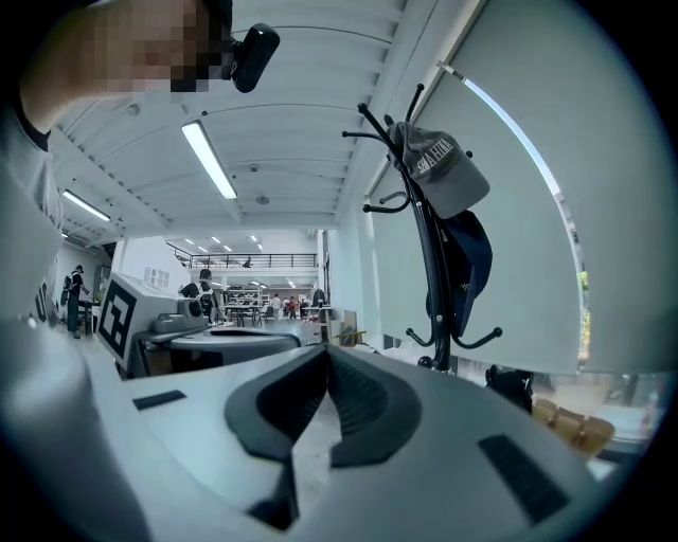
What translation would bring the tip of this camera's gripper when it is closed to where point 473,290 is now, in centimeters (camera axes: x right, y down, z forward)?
(25.2, -1.7, 12.4)

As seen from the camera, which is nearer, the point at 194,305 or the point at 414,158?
the point at 194,305

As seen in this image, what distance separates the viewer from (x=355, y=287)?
206.9 cm

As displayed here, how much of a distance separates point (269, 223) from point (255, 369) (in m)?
3.089

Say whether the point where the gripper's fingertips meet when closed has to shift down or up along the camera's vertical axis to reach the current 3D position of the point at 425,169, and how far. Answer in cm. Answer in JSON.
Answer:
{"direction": "up", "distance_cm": 23.9}

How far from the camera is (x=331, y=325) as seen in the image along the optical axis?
104.87 inches

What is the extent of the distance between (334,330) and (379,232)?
1737 millimetres

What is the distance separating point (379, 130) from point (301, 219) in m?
2.807

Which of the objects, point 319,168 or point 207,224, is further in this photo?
point 207,224

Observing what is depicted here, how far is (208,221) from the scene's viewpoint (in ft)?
8.274

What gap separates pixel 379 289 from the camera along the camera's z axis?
6.042ft

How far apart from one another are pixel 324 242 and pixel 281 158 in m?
1.914

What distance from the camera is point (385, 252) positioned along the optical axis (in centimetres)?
172.1

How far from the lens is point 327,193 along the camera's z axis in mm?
2471

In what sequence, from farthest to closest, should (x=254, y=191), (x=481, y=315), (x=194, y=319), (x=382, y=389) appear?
(x=254, y=191), (x=481, y=315), (x=194, y=319), (x=382, y=389)

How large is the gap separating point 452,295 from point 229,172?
2576 mm

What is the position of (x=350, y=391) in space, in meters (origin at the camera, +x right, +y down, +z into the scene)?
(0.009, 0.070, 0.079)

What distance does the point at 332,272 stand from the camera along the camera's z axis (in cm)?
315.7

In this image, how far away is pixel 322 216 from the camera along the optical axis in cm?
296.4

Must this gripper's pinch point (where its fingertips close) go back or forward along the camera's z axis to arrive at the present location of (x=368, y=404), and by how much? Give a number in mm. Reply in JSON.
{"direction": "back", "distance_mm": 41}

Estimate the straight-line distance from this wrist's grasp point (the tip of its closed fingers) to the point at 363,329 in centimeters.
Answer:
181.9

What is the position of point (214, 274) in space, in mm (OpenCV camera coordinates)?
(-2907, 103, 3355)

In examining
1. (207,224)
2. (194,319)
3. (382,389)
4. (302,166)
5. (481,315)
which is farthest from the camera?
(207,224)

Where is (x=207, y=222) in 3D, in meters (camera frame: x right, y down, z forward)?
(-2.429, -0.911, 2.517)

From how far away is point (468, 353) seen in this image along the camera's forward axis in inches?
26.46

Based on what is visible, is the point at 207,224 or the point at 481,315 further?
the point at 207,224

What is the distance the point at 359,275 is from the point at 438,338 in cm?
165.3
